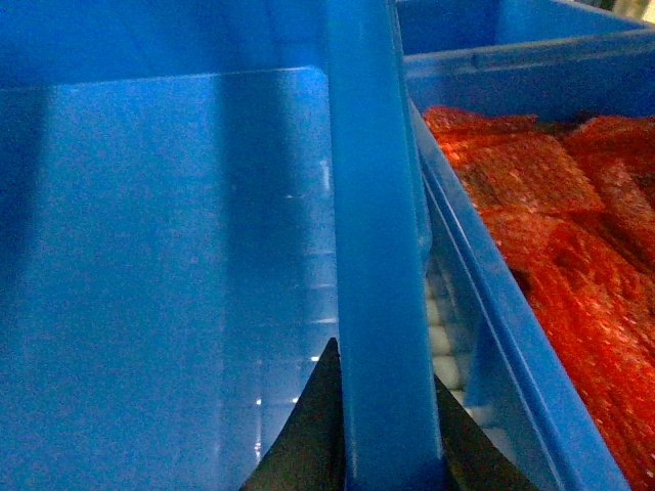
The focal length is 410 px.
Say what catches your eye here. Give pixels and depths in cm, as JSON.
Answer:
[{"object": "blue crate", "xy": [532, 339], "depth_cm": 18.9}]

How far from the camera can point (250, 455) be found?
201mm

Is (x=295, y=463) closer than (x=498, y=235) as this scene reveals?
Yes

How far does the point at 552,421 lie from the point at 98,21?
0.337m

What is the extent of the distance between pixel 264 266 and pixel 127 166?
0.395 ft

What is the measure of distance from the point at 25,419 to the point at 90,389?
35 mm

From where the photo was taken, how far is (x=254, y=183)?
0.263 m

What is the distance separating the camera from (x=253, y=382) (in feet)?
0.705

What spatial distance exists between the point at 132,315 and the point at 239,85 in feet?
0.565

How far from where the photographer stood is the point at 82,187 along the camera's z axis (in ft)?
0.883

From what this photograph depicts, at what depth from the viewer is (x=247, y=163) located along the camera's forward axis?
26.9 centimetres

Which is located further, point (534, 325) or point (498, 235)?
point (498, 235)

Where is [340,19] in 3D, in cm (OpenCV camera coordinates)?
(0.1, -5.5, 9.5)

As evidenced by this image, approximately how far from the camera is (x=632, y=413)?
234 millimetres

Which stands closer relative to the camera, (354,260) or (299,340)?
(354,260)

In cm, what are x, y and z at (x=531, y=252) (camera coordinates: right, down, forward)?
(16.0, -0.1, 33.4)

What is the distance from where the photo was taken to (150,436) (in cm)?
20.7

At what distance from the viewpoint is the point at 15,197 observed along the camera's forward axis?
0.878ft
